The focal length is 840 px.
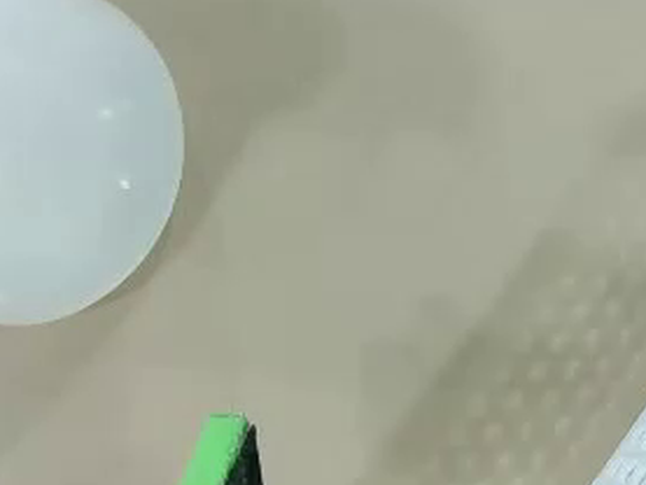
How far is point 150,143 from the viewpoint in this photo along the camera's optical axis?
9.35 inches

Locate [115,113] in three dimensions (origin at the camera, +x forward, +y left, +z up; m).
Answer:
(0.212, 0.054, 0.032)

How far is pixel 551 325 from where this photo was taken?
0.262 meters

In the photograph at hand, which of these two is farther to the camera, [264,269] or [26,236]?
[264,269]

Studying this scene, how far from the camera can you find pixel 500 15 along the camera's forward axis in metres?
0.269

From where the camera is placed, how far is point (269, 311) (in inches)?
10.34

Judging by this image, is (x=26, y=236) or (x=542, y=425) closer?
(x=26, y=236)

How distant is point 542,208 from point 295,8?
0.104 m

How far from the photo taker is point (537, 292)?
0.263m

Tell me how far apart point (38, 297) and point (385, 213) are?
10.9 centimetres

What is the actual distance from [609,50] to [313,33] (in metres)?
0.100

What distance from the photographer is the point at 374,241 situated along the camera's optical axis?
26.4 centimetres

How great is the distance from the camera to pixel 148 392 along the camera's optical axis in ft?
0.856

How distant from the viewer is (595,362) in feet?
0.856

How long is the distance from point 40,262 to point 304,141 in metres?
0.093

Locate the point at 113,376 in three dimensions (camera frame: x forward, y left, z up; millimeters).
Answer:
(262, 67, -42)

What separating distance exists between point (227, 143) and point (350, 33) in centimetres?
5.3

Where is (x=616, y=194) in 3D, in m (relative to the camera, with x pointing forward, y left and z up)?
(0.265, -0.096, 0.015)

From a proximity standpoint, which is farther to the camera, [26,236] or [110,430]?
[110,430]

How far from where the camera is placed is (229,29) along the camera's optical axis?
0.882ft

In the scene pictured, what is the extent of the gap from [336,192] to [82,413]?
108 millimetres
